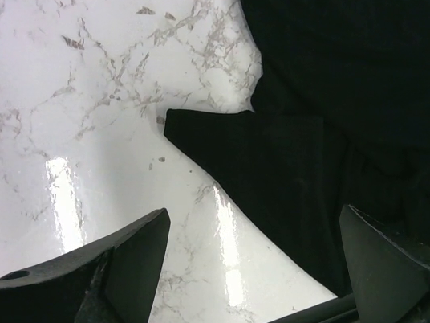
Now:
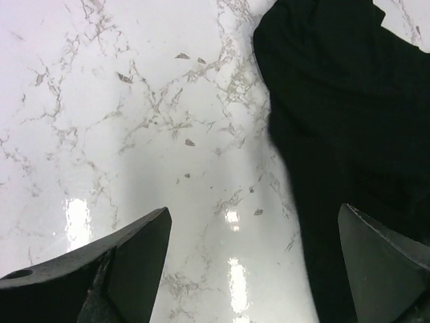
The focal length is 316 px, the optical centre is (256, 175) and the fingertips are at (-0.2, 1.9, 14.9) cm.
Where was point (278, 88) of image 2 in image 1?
[270, 49]
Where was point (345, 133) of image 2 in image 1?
[342, 100]
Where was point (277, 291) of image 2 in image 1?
[268, 275]
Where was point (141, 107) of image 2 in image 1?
[99, 79]
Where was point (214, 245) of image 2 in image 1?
[197, 234]
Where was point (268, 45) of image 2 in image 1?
out of view
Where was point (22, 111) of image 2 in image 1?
out of view
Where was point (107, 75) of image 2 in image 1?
[49, 40]
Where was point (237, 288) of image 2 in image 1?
[225, 277]
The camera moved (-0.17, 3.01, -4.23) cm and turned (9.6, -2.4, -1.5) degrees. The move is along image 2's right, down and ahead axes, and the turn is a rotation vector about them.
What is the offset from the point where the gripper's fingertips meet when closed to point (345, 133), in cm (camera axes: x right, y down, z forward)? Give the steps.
Same point in image 1: (342, 100)
Lens distortion: small
Without the rotation = (342, 100) rotated by (-9.6, 2.4, 1.5) degrees = (355, 156)
Disparity in y = 156 - 133 = 23 px
Pixels from centre = 156 - 175 = -19 px
Depth = (focal length · move down - pixels from centre · move ahead) / disparity = (316 · 3.01 - (-19) · (-4.23)) / 23 = (951.16 - 80.37) / 23 = 870.79 / 23 = 37.9 cm
Right of the camera = (x - centre x) · depth / focal length = (345 - 256) · 37.9 / 316 = 10.7 cm
Down from the camera = (y - centre y) · depth / focal length = (133 - 175) · 37.9 / 316 = -5.0 cm
Offset = (right, down, depth) - fingertips = (10.7, -5.0, 37.9) - (-0.2, 1.9, 14.9) = (10.9, -6.9, 23.0) cm
Between the fingers? no
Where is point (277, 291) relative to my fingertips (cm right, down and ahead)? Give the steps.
Same point in image 1: (268, 275)
Lens distortion: small
Without the rotation = (268, 275) rotated by (-9.6, 2.4, 1.5) degrees = (279, 338)
Disparity in y = 338 - 291 = 47 px
Pixels from centre = 338 - 175 = 163 px
Depth = (focal length · move down - pixels from centre · move ahead) / disparity = (316 · 3.01 - 163 · (-4.23)) / 47 = (951.16 - (-689.49)) / 47 = 1640.65 / 47 = 34.9 cm
Right of the camera = (x - centre x) · depth / focal length = (277 - 256) · 34.9 / 316 = 2.3 cm
Down from the camera = (y - centre y) · depth / focal length = (291 - 175) · 34.9 / 316 = 12.8 cm
Offset = (right, down, depth) - fingertips = (2.3, 12.8, 34.9) - (-0.2, 1.9, 14.9) = (2.5, 10.9, 20.0) cm
Between the fingers? no
